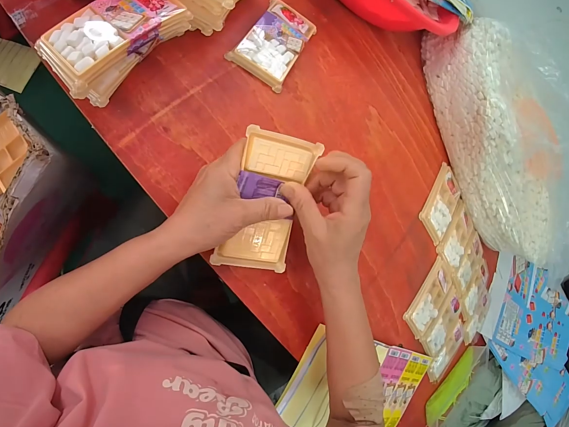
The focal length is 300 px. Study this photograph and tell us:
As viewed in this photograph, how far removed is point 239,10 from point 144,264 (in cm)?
33.9

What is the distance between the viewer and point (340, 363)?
30.1 centimetres

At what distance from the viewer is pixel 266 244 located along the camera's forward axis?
304mm

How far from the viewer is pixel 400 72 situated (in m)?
0.467

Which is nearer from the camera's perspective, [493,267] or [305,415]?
[305,415]

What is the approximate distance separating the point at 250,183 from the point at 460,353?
0.670 m

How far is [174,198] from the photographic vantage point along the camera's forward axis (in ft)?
0.971

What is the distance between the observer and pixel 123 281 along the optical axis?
0.735ft

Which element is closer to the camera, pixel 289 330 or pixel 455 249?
pixel 289 330

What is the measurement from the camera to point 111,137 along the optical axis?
0.860ft

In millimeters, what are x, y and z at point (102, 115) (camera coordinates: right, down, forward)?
(-183, -106, 258)

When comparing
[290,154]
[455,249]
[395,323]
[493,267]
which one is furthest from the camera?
[493,267]

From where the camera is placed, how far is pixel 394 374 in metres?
0.459

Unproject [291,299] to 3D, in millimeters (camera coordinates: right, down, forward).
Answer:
(11, 105, 360)

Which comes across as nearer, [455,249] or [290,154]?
[290,154]

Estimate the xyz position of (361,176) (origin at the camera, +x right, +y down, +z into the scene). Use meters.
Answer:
(0.069, -0.032, 0.258)

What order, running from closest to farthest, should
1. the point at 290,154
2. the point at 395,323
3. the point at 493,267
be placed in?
the point at 290,154 → the point at 395,323 → the point at 493,267

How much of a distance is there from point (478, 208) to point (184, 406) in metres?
0.596

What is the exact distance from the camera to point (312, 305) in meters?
0.373

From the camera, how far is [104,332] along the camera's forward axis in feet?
0.905

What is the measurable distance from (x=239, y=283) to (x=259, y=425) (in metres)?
0.159

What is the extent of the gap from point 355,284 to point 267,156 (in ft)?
0.507

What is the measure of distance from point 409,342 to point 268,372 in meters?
0.263
